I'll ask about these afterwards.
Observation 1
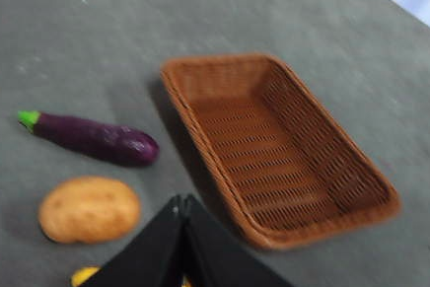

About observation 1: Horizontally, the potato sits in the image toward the left.
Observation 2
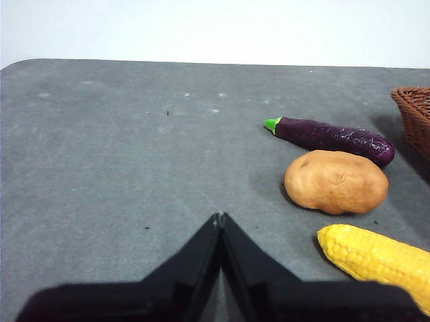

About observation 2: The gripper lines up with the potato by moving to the right.
